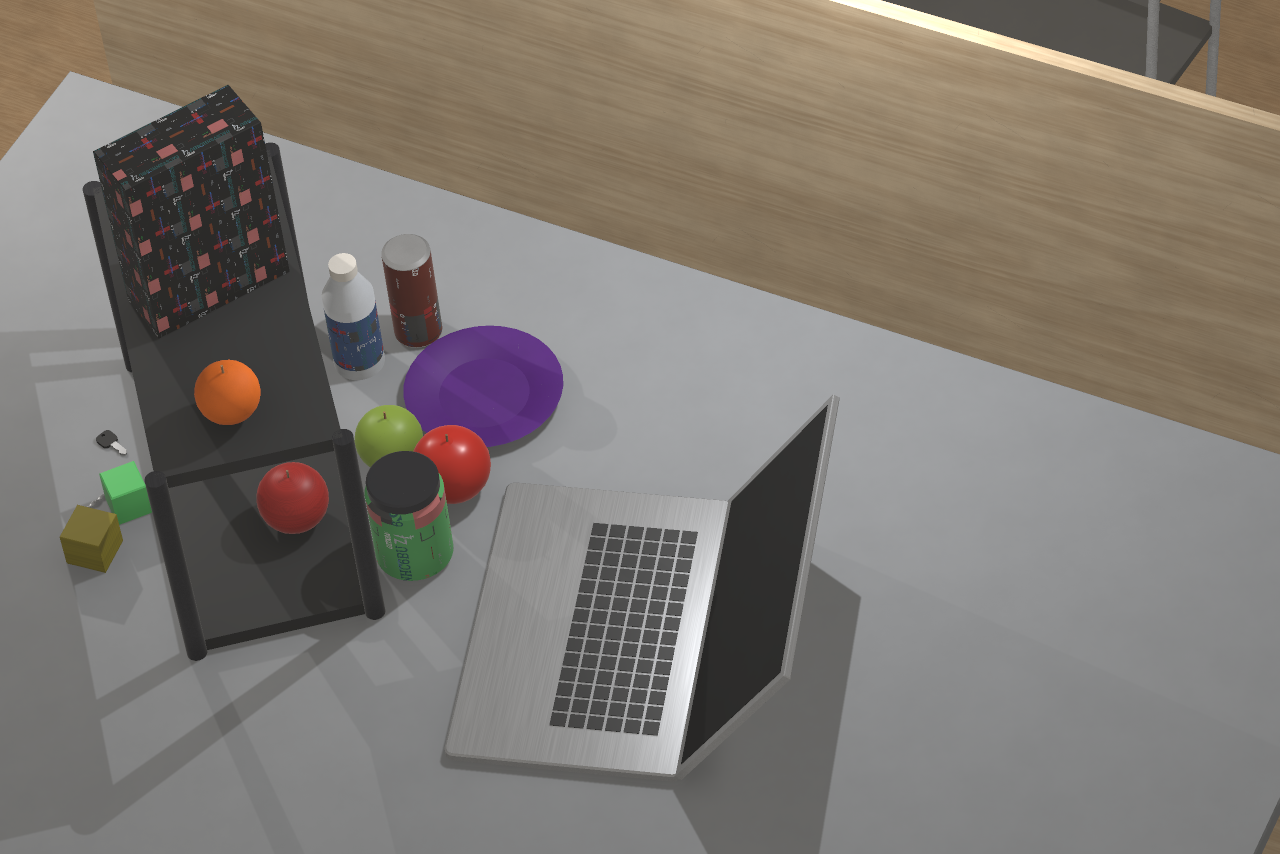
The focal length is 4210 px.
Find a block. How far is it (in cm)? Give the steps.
Location: (125, 492)
Edges: (116, 467), (135, 518)
Size in the image = √((135 - 116)² + (518 - 467)²) = 54 px
Actual size ≈ 5.8 cm
Distance from the camera = focal length · actual size / size in the image = 4210 · 5.8 / 54 = 452.2 cm
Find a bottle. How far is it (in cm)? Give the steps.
Location: (352, 320)
Edges: (326, 321), (376, 312)
Size in the image = √((376 - 326)² + (321 - 312)²) = 51 px
Actual size ≈ 5.4 cm
Distance from the camera = focal length · actual size / size in the image = 4210 · 5.4 / 51 = 445.8 cm
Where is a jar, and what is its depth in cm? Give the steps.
Location: (408, 516)
Edges: (398, 452), (419, 579)
Size in the image = √((419 - 398)² + (579 - 452)²) = 129 px
Actual size ≈ 13.9 cm
Distance from the camera = focal length · actual size / size in the image = 4210 · 13.9 / 129 = 453.6 cm
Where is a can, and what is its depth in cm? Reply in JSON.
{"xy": [412, 290], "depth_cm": 452.3}
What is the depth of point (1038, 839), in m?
4.130
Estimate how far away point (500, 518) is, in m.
4.421
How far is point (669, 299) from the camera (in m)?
4.621
